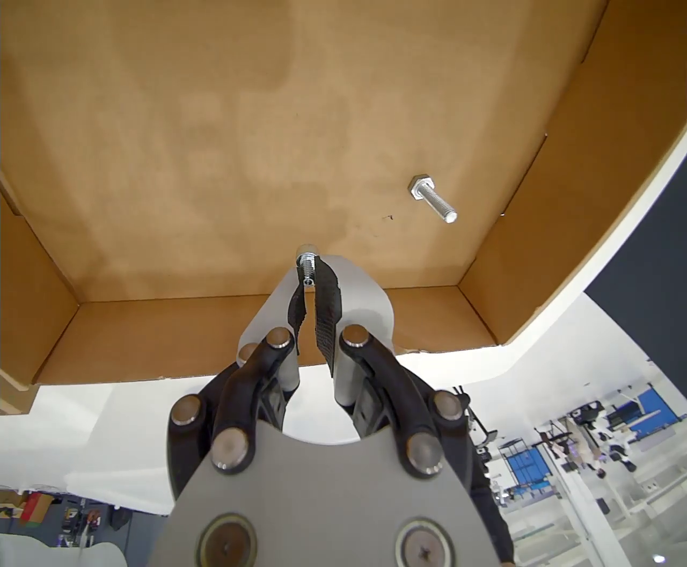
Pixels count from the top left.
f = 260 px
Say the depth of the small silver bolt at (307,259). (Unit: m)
Estimated at 0.123 m.
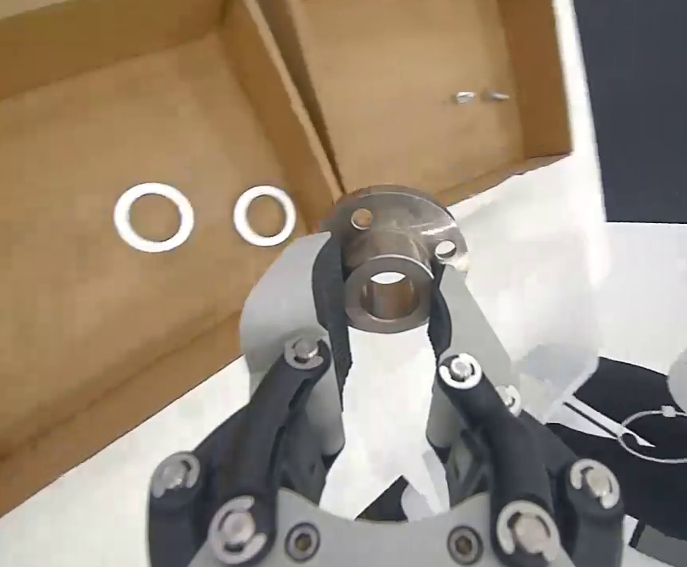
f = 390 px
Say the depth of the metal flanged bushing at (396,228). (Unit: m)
Estimated at 0.122 m.
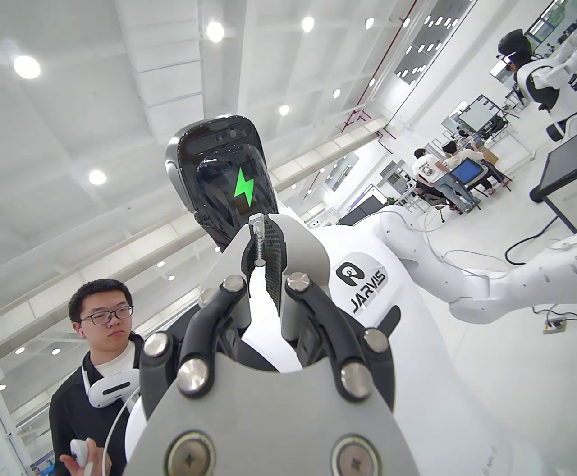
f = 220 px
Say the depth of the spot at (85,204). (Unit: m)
Estimated at 3.731 m.
